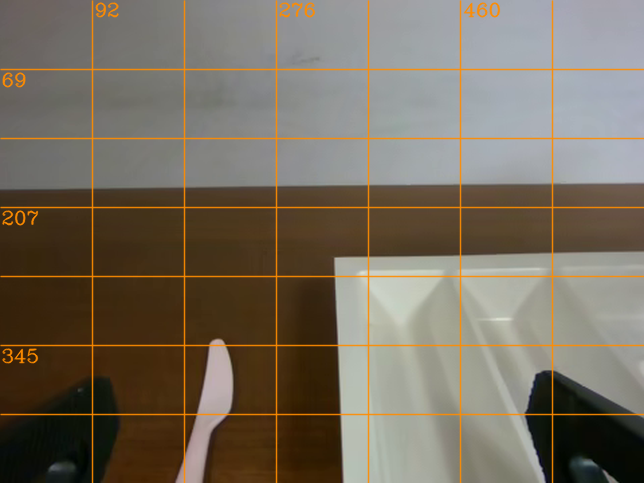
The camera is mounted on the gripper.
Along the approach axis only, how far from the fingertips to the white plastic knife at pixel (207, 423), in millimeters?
129mm.
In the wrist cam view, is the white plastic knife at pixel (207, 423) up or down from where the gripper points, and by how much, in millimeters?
Down 156mm.
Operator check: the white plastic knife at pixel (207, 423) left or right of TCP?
Left.
